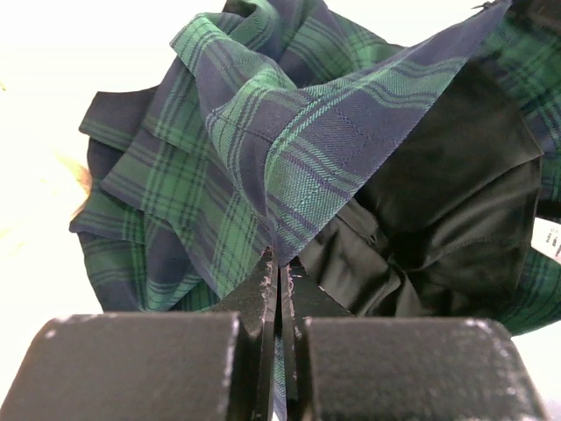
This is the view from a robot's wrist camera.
Measured from the camera, the farther of point (x=81, y=352) and point (x=331, y=273) is point (x=331, y=273).
The range from the camera to point (x=56, y=303) is 30.0 centimeters.
The distance from the camera to point (x=425, y=240) exceeds that to point (x=130, y=179) by 4.0 centimeters.
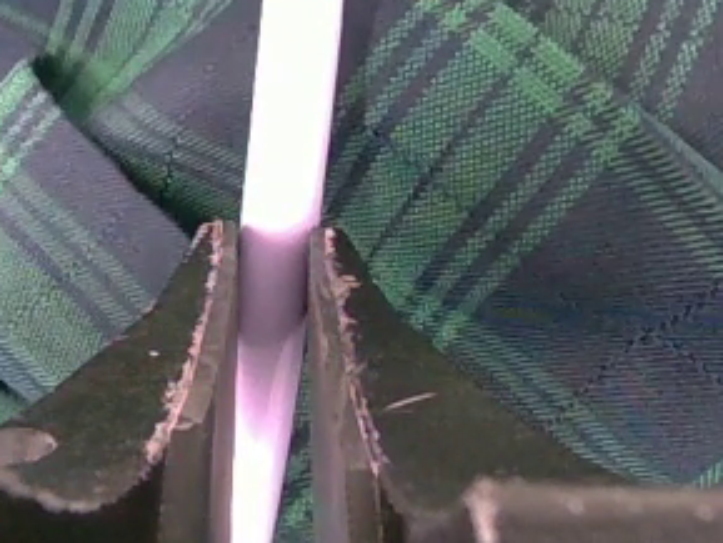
Measured from the camera, the farther of point (x=258, y=263) and point (x=424, y=386) is point (x=258, y=263).
The range from the camera to point (x=353, y=329) is 10.5 centimeters.
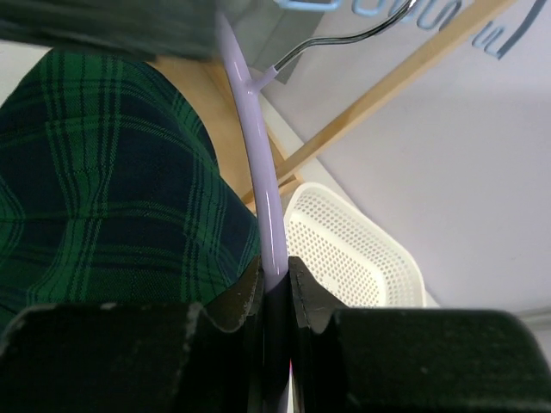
Measured from the camera, the farther of point (x=101, y=255) and point (x=220, y=116) is point (x=220, y=116).
The range from the camera to point (x=480, y=42) is 51.4 centimeters.
